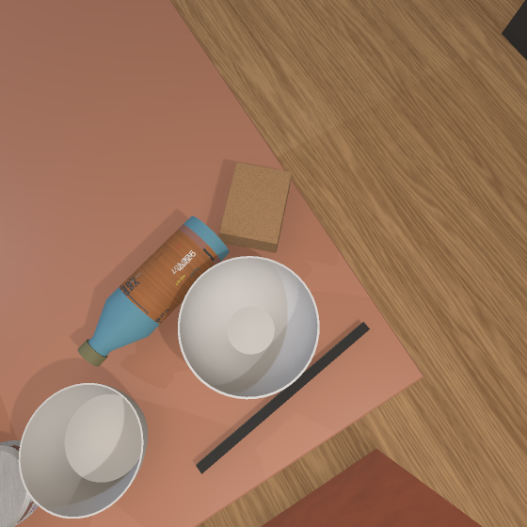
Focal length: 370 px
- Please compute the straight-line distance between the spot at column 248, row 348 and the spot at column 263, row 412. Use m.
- Approximately 0.07 meters
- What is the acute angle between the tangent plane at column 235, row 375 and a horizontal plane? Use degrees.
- Approximately 49°
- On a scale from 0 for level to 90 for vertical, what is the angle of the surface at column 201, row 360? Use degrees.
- Approximately 62°
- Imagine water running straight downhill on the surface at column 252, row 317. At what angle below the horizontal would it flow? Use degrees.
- Approximately 0°
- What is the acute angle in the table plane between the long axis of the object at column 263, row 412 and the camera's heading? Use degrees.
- Approximately 52°
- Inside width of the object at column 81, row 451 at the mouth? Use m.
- Approximately 0.12 meters
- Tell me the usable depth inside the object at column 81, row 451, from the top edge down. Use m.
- Approximately 0.06 meters
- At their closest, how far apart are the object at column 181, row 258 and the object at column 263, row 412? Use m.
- Approximately 0.14 meters
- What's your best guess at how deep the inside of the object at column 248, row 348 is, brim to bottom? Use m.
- Approximately 0.07 meters
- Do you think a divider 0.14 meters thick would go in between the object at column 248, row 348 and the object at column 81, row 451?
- No
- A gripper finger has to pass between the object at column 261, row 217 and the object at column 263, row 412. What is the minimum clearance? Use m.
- Approximately 0.13 meters
